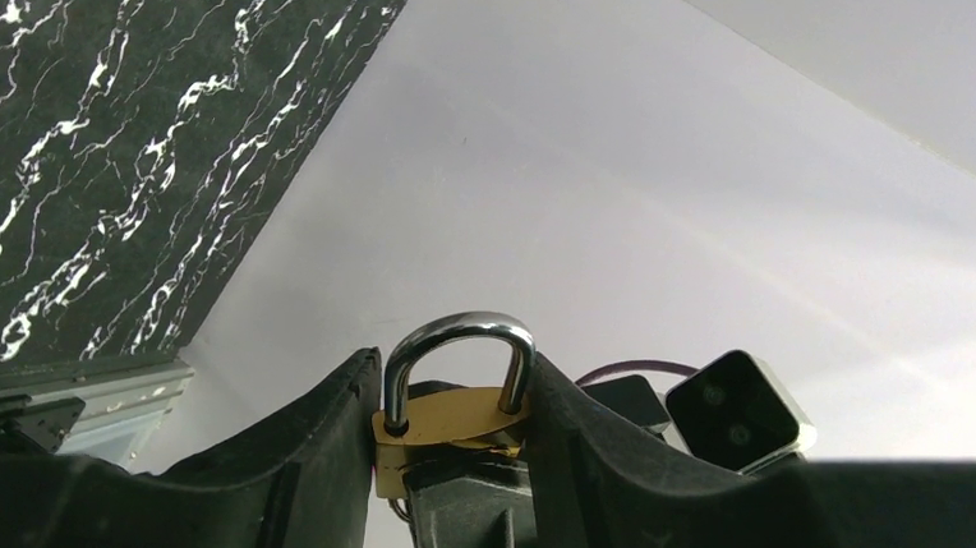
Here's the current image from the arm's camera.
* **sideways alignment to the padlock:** 4 mm right
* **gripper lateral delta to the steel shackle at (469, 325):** 5 mm right
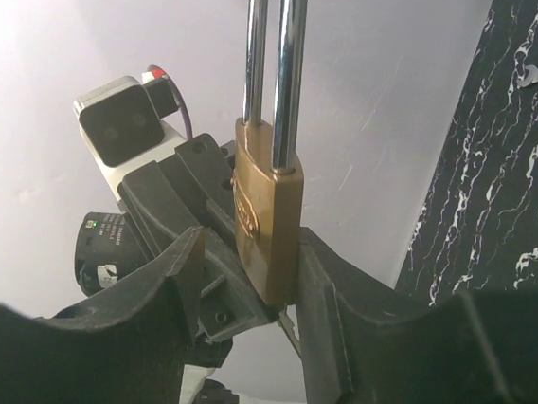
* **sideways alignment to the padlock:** 12 mm right
